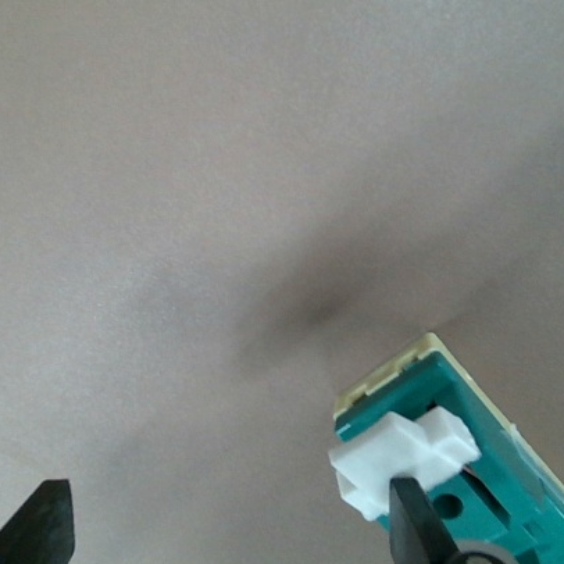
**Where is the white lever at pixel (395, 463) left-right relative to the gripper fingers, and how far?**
4.7 cm to the right, roughly.

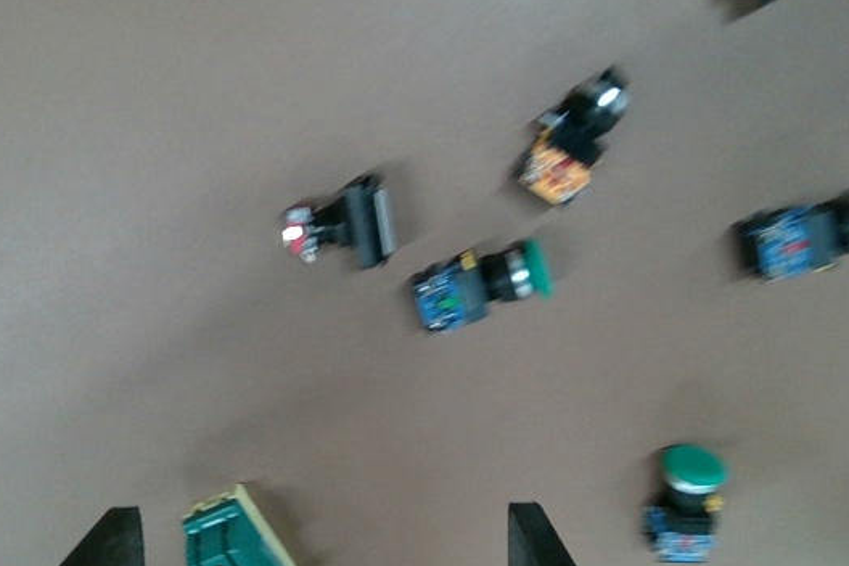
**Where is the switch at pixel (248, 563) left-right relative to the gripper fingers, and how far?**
6.6 cm to the left, roughly.

